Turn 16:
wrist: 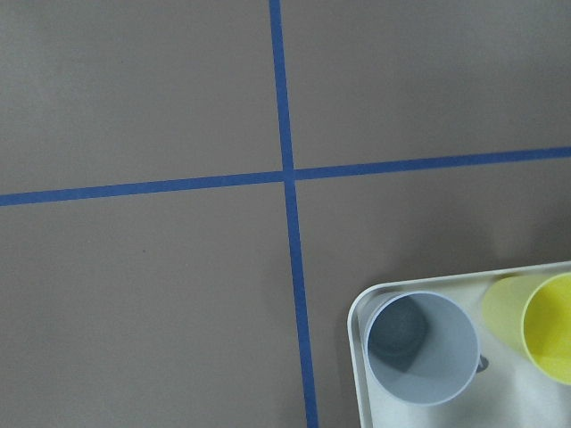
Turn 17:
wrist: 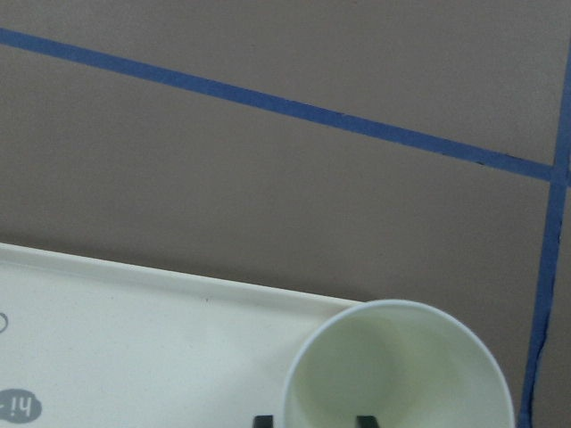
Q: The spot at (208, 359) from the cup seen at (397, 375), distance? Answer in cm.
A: It's about 9.6 cm.
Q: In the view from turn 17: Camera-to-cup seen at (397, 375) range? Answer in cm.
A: I'd estimate 20.7 cm.
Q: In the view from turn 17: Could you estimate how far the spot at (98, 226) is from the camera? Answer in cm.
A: 22.7 cm from the camera.
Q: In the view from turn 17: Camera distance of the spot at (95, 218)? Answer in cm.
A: 22.8 cm, roughly.
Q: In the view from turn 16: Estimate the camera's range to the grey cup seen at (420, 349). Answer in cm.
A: Somewhere near 33.1 cm.
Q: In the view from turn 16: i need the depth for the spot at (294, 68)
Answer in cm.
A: 37.2 cm or so.
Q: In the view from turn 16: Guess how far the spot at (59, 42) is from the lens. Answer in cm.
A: Close to 37.5 cm.
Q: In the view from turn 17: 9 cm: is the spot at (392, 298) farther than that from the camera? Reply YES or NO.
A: YES
